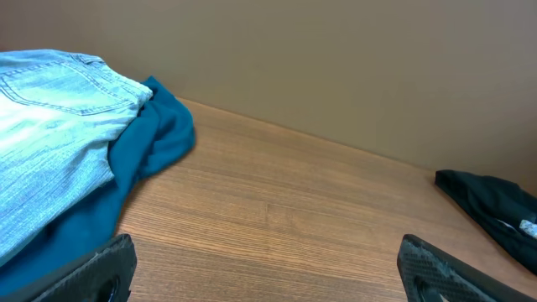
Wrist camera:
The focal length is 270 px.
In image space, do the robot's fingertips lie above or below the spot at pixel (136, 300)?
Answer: The robot's fingertips appear above the spot at pixel (136, 300) in the image.
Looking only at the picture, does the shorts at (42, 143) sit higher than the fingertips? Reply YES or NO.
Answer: YES.
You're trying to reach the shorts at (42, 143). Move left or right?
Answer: Easy: left.
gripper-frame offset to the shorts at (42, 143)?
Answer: The gripper should go 22.5 cm left, 3.9 cm down and 17.3 cm forward.
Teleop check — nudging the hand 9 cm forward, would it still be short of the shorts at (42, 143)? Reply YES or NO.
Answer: YES
